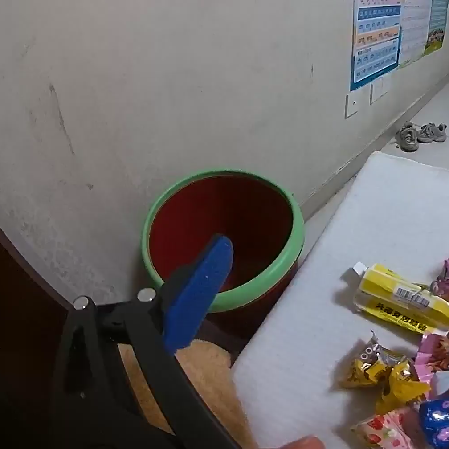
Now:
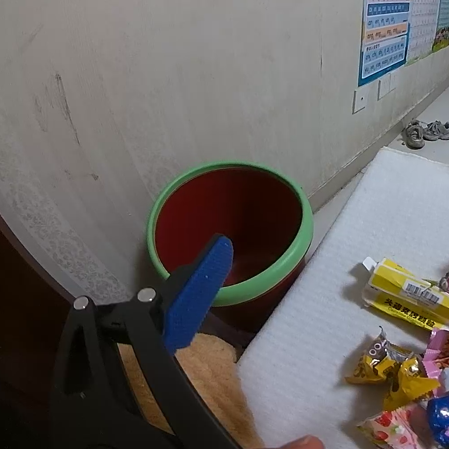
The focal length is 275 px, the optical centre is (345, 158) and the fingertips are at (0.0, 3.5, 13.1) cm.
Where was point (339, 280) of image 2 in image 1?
[330, 286]
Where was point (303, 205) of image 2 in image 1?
[294, 212]
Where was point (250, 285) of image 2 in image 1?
[243, 291]
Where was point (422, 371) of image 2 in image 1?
[414, 375]
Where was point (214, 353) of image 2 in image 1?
[209, 359]
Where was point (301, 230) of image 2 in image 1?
[292, 237]
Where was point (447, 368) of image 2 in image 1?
[439, 371]
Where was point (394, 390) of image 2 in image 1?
[385, 393]
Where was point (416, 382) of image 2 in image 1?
[408, 386]
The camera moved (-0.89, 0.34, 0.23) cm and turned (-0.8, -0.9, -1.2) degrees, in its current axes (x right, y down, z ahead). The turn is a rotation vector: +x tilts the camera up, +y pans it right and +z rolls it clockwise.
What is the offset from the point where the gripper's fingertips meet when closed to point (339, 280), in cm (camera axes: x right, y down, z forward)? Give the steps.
Same point in image 1: (330, 286)
Lens distortion: too large to triangulate
Depth by eye ≈ 30.9 cm
Right of the camera ≈ -0.7 cm
Down from the camera ≈ 14.8 cm
From the fingertips = (right, down, depth) − fingertips = (-0.7, 14.8, 30.9) − (0.0, 3.5, 13.1) = (-0.7, 11.3, 17.8) cm
Between the fingers? no
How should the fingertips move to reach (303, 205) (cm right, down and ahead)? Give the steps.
Same point in image 1: (294, 212)
Lens distortion: small
With the camera's turn undone = (294, 212) rotated by (0.8, 0.9, 1.2) degrees = (298, 207)
Disparity in x = 298 − 303 = -5 px, too small to triangulate
Depth by eye ≈ 36.0 cm
Right of the camera ≈ -5.6 cm
Down from the camera ≈ 6.3 cm
From the fingertips = (right, down, depth) − fingertips = (-5.6, 6.3, 36.0) − (0.0, 3.5, 13.1) = (-5.6, 2.8, 22.9) cm
Between the fingers? no
